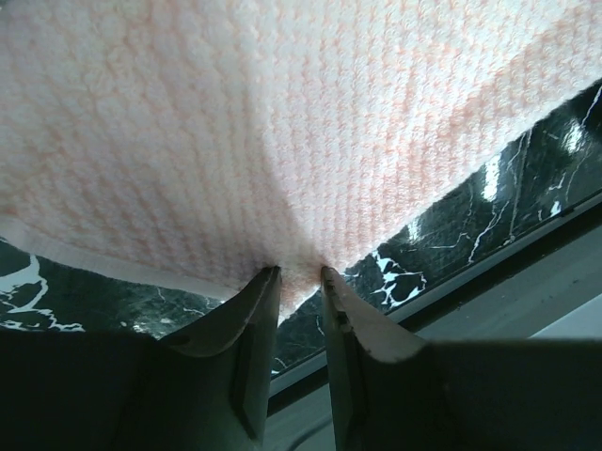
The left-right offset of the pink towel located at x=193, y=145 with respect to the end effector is 29 millimetres to the left.
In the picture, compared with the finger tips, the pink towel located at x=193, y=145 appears higher.
